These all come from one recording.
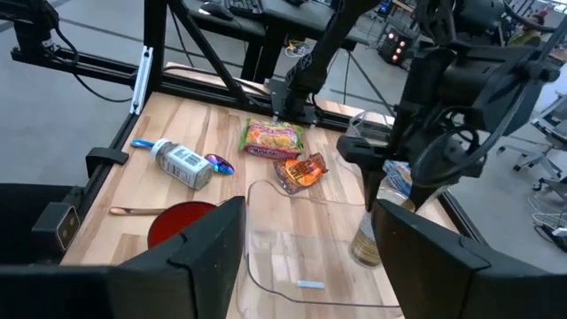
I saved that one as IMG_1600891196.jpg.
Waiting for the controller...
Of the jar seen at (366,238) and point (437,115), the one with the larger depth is the jar seen at (366,238).
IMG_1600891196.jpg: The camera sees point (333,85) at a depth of 3.506 m.
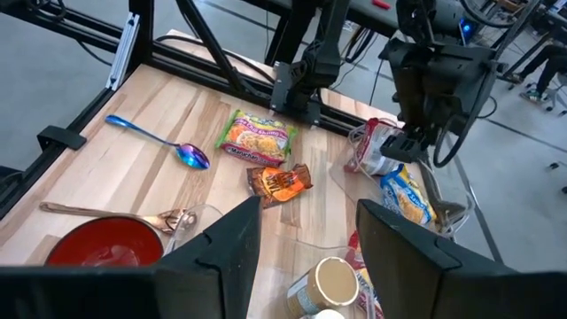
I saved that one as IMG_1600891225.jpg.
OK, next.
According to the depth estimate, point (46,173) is 0.415 m from the camera.
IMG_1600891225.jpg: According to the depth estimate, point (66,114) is 1.483 m from the camera.
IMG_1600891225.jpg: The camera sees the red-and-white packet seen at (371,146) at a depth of 0.603 m.
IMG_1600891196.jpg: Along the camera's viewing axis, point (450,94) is 0.291 m out.
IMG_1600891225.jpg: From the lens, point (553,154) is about 3.427 m away.
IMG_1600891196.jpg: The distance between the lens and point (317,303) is 0.420 m.
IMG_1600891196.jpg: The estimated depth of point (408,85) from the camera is 0.340 m.
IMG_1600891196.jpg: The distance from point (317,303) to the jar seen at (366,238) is 0.121 m.
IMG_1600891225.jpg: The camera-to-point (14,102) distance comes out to 1.421 m.
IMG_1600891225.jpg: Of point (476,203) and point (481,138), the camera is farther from point (481,138).
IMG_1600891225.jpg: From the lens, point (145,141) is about 0.511 m away.
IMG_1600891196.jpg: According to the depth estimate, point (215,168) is 0.555 m from the camera.
